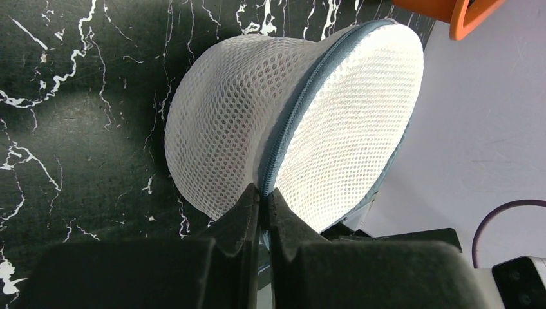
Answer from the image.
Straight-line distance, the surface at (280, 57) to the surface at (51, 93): 13 centimeters.
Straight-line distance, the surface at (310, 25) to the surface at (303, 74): 21 centimeters.
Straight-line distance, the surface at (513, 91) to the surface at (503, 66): 5 centimeters.
